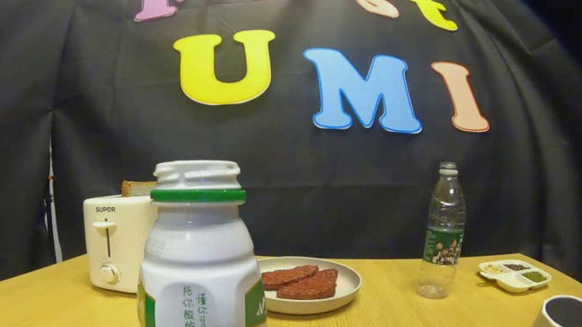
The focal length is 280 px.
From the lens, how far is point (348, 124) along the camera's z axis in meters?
0.747

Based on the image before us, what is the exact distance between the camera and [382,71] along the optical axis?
0.774 meters

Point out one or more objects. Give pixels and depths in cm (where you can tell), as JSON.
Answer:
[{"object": "white juice bottle", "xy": [200, 306], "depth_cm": 8.0}, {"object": "clear water bottle", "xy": [443, 232]}, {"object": "cream toaster", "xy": [115, 241], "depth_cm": 30.0}, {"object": "small condiment tray", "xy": [515, 276]}]

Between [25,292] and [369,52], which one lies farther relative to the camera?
[369,52]

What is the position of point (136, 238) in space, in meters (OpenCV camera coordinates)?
(-0.191, 0.105, 0.305)

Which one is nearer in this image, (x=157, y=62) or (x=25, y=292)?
(x=25, y=292)

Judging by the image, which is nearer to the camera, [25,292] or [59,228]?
[25,292]

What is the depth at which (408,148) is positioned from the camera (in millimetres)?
743

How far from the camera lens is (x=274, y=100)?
0.750 metres

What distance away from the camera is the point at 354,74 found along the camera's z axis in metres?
0.770

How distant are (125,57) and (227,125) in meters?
0.451

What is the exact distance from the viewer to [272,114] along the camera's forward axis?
74.5 cm

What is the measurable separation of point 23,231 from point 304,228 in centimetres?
85.2

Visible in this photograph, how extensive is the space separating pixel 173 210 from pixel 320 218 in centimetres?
64.5

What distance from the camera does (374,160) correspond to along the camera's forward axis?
735 millimetres

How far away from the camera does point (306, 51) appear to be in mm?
777

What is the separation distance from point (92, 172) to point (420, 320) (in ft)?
2.940

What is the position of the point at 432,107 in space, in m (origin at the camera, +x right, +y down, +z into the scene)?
(0.429, -0.210, 0.763)
